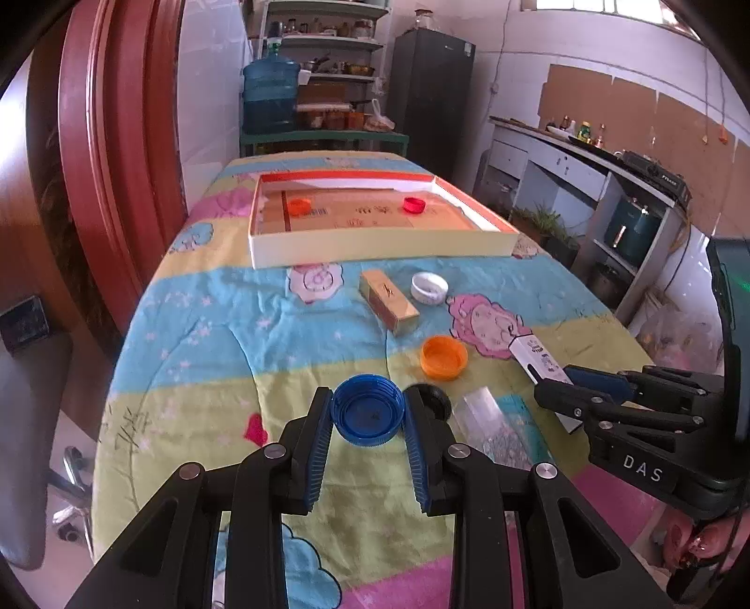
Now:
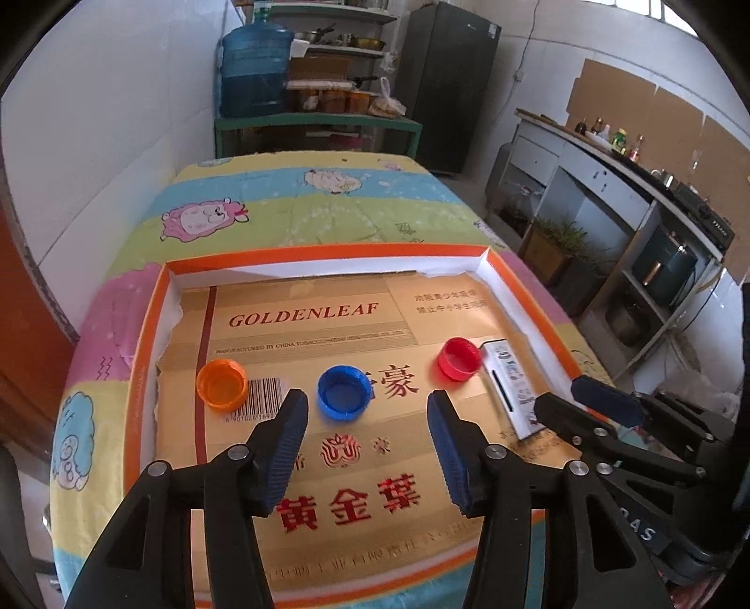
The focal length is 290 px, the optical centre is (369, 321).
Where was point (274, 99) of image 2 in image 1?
[287, 119]
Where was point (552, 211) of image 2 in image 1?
[528, 201]
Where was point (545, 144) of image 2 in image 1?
[515, 143]
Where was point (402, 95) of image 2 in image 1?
[392, 113]
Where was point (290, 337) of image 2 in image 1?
[330, 202]
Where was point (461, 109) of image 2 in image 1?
[445, 123]
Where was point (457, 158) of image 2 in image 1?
[446, 169]
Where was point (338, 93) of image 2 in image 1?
[338, 114]
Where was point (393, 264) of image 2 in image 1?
[380, 184]
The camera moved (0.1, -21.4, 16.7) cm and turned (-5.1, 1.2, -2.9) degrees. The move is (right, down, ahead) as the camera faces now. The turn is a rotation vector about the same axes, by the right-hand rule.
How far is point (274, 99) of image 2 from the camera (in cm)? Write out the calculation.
In image 1: (287, 119)
Lens distortion: too large to triangulate
Estimated depth ≈ 79.6 cm
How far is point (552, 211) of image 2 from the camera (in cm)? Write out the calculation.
In image 1: (528, 201)
Lens distortion: too large to triangulate
Estimated depth ≈ 117.5 cm
